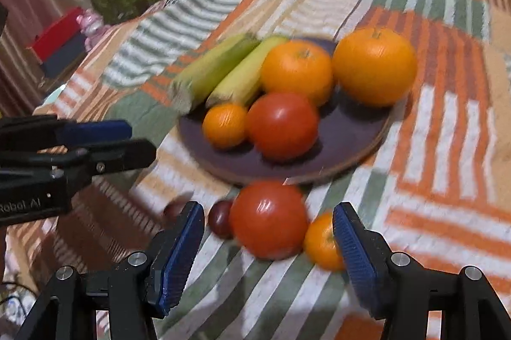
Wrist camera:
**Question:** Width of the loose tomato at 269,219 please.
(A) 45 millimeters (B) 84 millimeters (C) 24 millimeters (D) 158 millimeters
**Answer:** (A)

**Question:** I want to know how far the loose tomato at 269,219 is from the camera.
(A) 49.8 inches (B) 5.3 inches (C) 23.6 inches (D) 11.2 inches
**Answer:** (B)

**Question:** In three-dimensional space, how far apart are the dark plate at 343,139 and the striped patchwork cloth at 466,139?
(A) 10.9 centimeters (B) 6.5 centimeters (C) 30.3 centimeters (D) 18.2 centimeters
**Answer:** (A)

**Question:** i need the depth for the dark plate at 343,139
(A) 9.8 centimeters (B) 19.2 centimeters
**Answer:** (B)

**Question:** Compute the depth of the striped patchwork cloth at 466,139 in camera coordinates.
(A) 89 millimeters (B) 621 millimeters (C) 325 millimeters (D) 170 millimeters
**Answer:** (D)

